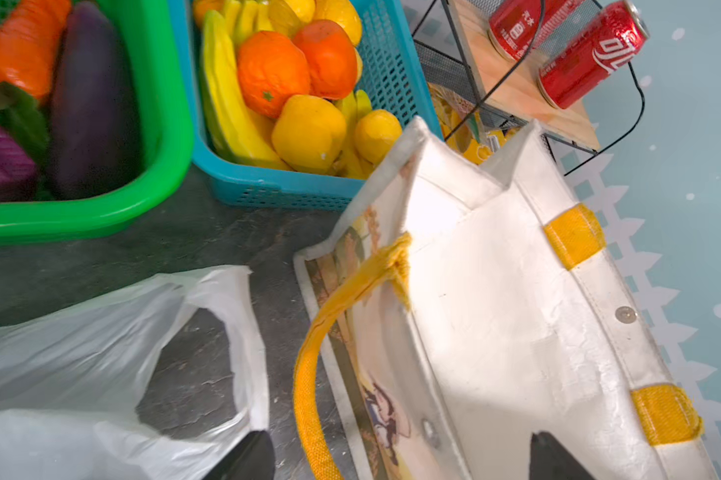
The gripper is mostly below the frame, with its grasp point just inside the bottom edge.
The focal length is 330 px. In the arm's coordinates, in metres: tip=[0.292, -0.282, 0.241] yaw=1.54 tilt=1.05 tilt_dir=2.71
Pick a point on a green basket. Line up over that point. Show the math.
Green basket: at (25, 215)
Spot straight below the gripper: (232, 445)
Offset right in the image ~ -0.132 m
Offset up in the image ~ 0.096 m
Image right, in the arm's axes = (cos(yaw), sin(yaw)) = (cos(1.54), sin(1.54)) = (0.031, 1.000)
Image up, in the arm's axes = (-sin(yaw), cos(yaw)) = (-1.000, 0.031)
Move = offset right * image right + offset up * image up = -0.132 * (0.031, 1.000) + 0.096 * (-1.000, 0.031) = (-0.100, -0.129) m
Goal = tip + move = (0.292, -0.282) + (-0.100, -0.129) = (0.192, -0.411) m
Length of the move = sqrt((-0.100)**2 + (-0.129)**2) = 0.163 m
Lined up to begin with (within 0.02 m)? 0.163 >= 0.02, so no
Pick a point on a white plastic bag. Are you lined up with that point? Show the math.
White plastic bag: at (48, 478)
Spot straight below the gripper: (232, 445)
Offset right in the image ~ -0.101 m
Offset up in the image ~ -0.014 m
Image right, in the arm's axes = (cos(yaw), sin(yaw)) = (cos(1.54), sin(1.54)) = (0.031, 1.000)
Image up, in the arm's axes = (-sin(yaw), cos(yaw)) = (-1.000, 0.031)
Move = offset right * image right + offset up * image up = -0.101 * (0.031, 1.000) + (-0.014) * (-1.000, 0.031) = (0.011, -0.101) m
Goal = tip + move = (0.292, -0.282) + (0.011, -0.101) = (0.303, -0.383) m
Length of the move = sqrt(0.011**2 + (-0.101)**2) = 0.102 m
Lined up (within 0.02 m)? 0.102 >= 0.02, so no
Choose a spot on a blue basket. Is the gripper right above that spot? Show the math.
Blue basket: at (394, 80)
Spot straight below the gripper: (232, 445)
Offset right in the image ~ 0.102 m
Offset up in the image ~ 0.395 m
Image right, in the arm's axes = (cos(yaw), sin(yaw)) = (cos(1.54), sin(1.54)) = (0.031, 1.000)
Image up, in the arm's axes = (-sin(yaw), cos(yaw)) = (-1.000, 0.031)
Move = offset right * image right + offset up * image up = 0.102 * (0.031, 1.000) + 0.395 * (-1.000, 0.031) = (-0.392, 0.114) m
Goal = tip + move = (0.292, -0.282) + (-0.392, 0.114) = (-0.100, -0.168) m
Length of the move = sqrt((-0.392)**2 + 0.114**2) = 0.408 m
Lined up (within 0.02 m)? 0.408 >= 0.02, so no
